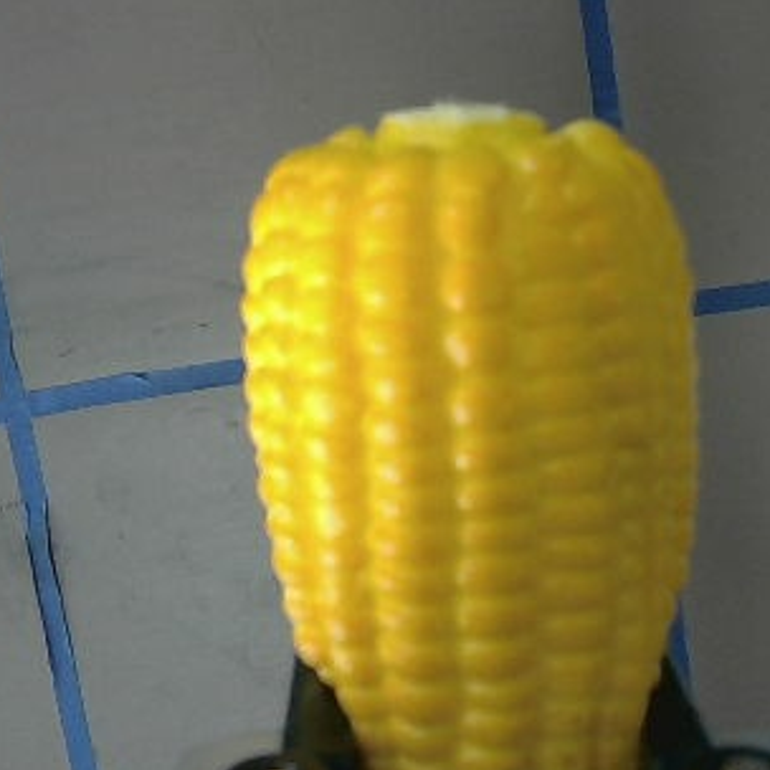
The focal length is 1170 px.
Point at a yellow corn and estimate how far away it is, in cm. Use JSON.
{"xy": [467, 312], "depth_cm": 11.4}
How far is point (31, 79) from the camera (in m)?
0.436
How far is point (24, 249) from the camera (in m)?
0.444
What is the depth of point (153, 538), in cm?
45.7
